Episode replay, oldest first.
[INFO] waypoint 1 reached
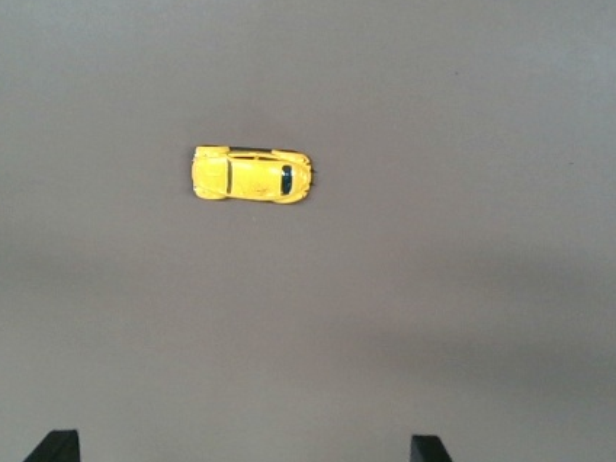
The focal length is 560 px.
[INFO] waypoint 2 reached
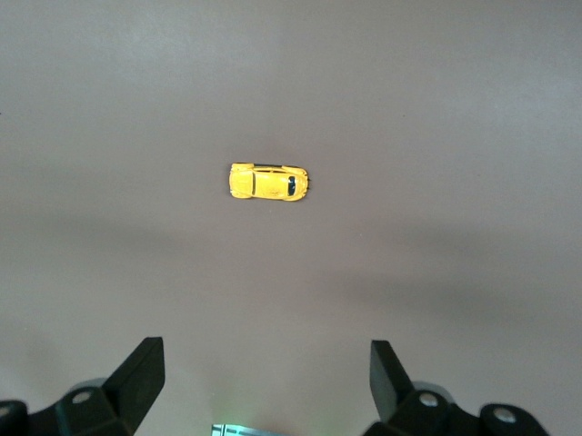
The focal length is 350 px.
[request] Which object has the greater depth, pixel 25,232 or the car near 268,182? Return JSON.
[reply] {"answer": "pixel 25,232"}
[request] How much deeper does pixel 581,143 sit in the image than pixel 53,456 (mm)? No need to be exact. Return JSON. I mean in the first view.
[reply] {"answer_mm": 367}
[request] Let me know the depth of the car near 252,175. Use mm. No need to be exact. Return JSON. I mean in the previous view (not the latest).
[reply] {"answer_mm": 483}
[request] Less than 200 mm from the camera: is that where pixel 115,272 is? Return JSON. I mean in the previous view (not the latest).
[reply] {"answer": false}
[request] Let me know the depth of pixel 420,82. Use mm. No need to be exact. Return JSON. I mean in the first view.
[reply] {"answer_mm": 491}
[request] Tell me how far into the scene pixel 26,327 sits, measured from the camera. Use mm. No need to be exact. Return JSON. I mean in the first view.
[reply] {"answer_mm": 567}
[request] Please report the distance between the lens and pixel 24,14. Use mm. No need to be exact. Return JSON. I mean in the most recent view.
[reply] {"answer_mm": 460}
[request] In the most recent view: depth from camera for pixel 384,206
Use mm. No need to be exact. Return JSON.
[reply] {"answer_mm": 488}
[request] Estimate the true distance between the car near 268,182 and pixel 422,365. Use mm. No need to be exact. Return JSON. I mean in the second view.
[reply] {"answer_mm": 372}
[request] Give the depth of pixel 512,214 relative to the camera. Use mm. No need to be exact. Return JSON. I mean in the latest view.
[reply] {"answer_mm": 475}
